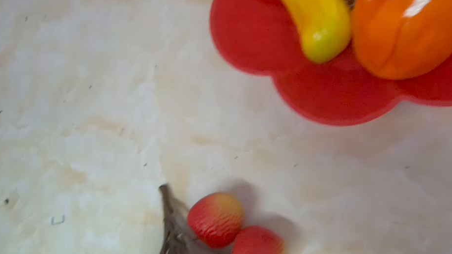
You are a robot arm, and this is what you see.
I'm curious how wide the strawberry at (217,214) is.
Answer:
approx. 3.6 centimeters
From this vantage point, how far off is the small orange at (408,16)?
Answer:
approx. 19.7 centimeters
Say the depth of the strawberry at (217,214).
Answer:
approx. 22.8 centimeters
